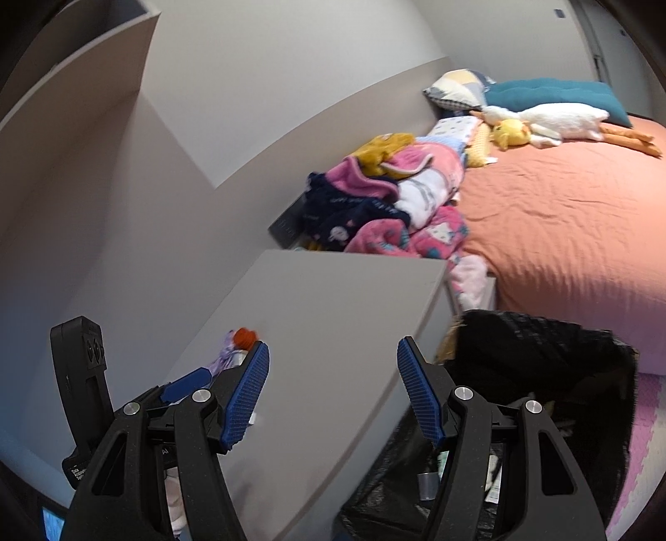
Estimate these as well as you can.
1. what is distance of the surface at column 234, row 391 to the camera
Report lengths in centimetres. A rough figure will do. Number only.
8
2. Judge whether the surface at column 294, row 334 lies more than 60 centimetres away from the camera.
No.
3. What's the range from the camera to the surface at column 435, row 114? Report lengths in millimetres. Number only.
1336
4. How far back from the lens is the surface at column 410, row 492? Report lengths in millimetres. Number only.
324
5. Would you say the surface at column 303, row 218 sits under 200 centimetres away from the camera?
Yes.
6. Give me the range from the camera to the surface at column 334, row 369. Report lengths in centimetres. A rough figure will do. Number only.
31
